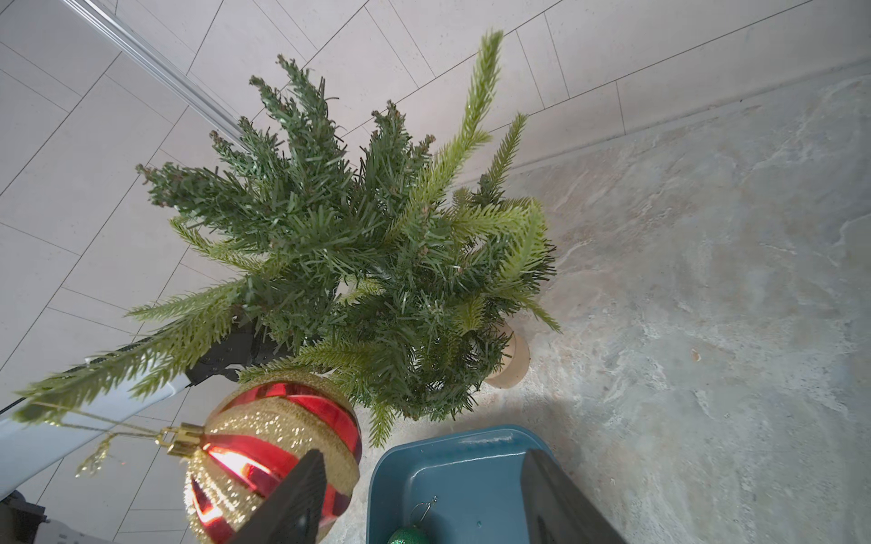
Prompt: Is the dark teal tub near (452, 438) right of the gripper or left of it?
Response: right

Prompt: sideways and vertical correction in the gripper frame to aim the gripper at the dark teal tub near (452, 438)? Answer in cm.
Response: 3.4 centimetres to the right, then 22.4 centimetres down

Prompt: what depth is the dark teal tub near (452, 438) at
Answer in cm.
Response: 36.3 centimetres

